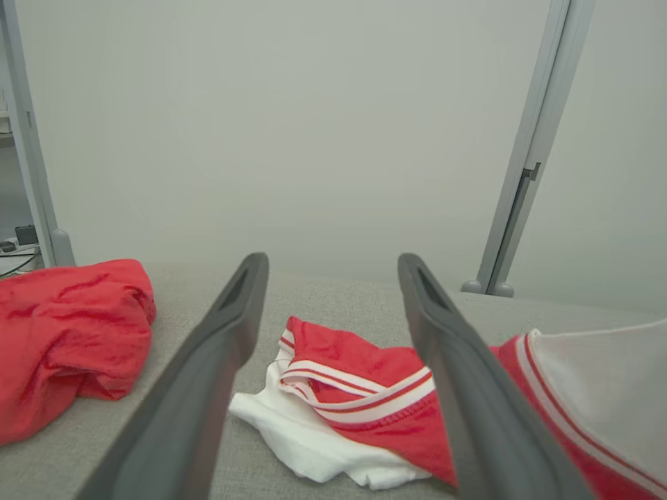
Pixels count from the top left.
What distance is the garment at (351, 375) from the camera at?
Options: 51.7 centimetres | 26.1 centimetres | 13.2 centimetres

26.1 centimetres

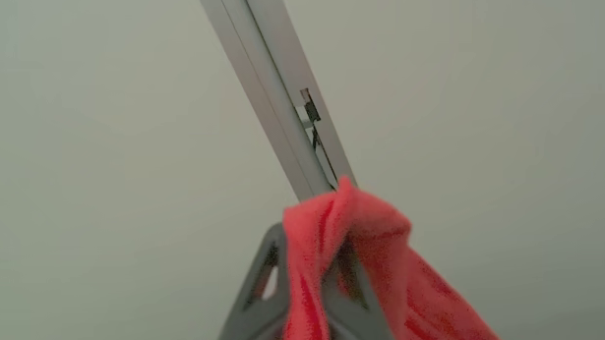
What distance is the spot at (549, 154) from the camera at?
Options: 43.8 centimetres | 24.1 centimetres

43.8 centimetres

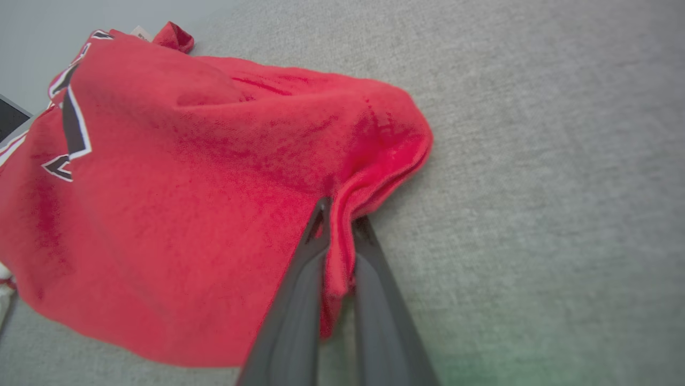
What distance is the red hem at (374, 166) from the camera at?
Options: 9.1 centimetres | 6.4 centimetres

9.1 centimetres

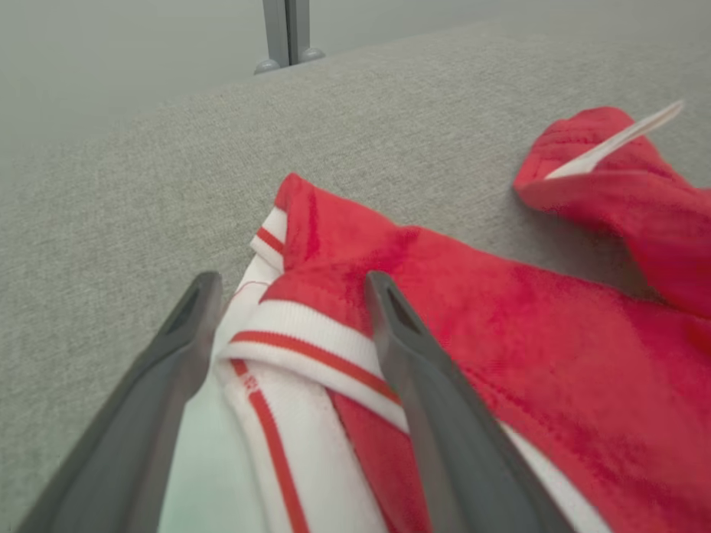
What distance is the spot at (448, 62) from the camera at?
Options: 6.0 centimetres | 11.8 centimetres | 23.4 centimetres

23.4 centimetres

